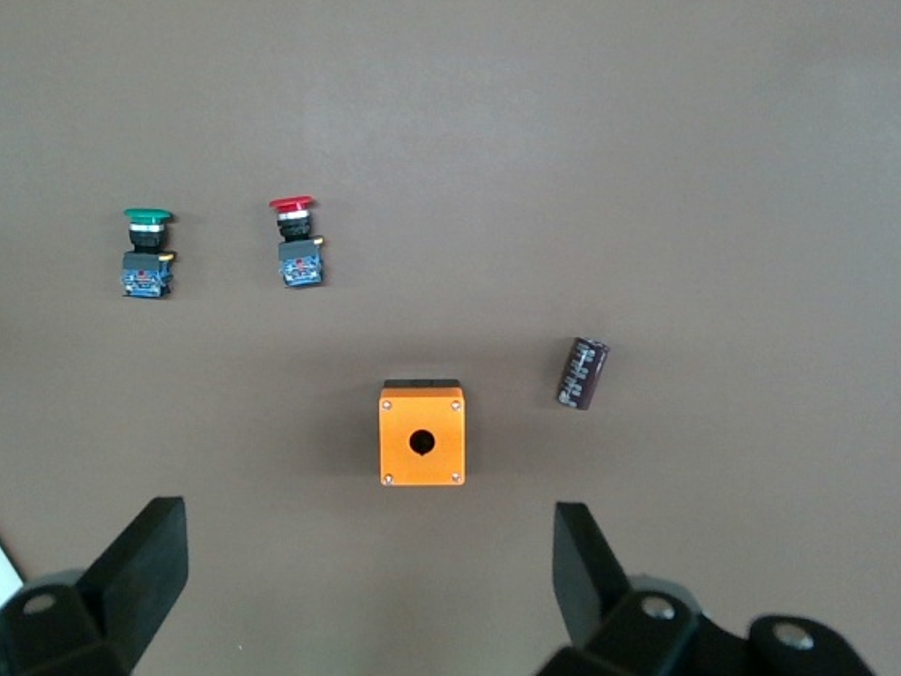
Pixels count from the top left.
Question: Is the gripper lined up with the red button to within 49 mm?
Answer: nope

Question: distance left right from fingers to the small dark cylinder?
Answer: Maybe 162 mm right.

Question: After a 230 mm push forward along its pointing axis, is the end effector still shy of the small dark cylinder?
Answer: yep

Question: Along the approach axis only, how far from the fingertips to the red button?
Answer: Looks like 394 mm.

